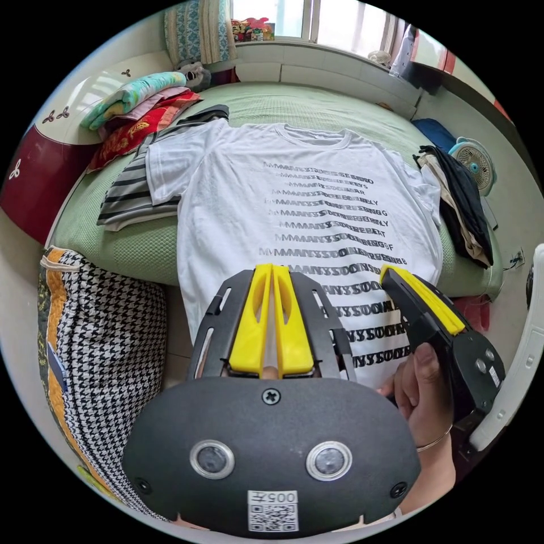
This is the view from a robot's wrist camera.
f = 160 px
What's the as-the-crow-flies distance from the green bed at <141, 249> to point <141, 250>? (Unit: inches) approx. 0.1 in
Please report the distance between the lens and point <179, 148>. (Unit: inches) approx. 10.7 in
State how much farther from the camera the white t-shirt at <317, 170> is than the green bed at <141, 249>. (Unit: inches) approx. 1.9 in
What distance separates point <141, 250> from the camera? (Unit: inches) approx. 11.0 in
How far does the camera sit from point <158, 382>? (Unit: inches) approx. 21.2 in
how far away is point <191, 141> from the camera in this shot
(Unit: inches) approx. 11.0 in
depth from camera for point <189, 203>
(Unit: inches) approx. 10.6 in
